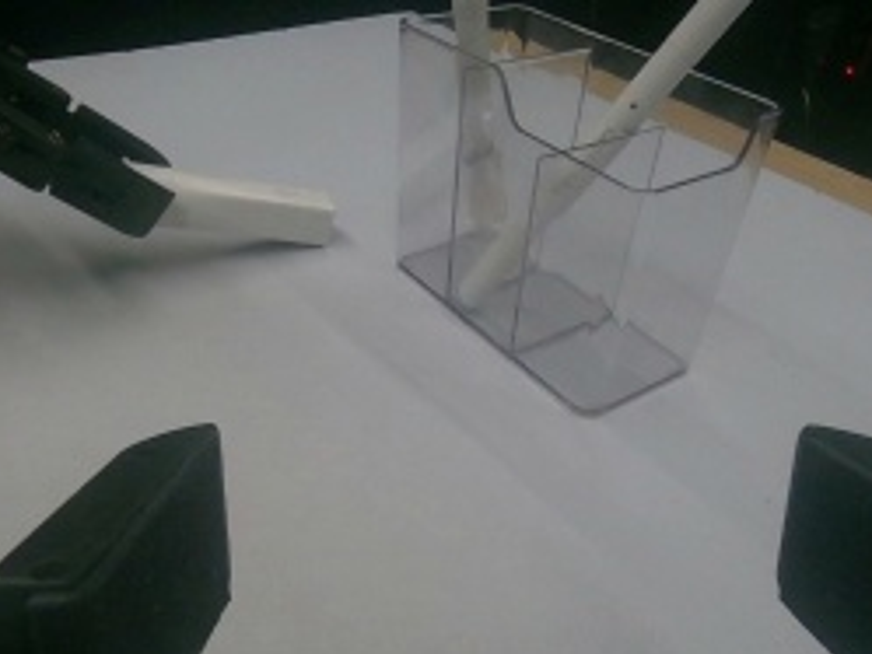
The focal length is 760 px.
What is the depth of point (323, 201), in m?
0.353
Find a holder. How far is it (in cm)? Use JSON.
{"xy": [576, 278], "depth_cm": 24.5}
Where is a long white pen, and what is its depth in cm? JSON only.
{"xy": [681, 57], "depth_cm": 24.4}
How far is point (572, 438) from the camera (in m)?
0.263
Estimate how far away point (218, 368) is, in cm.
27.8
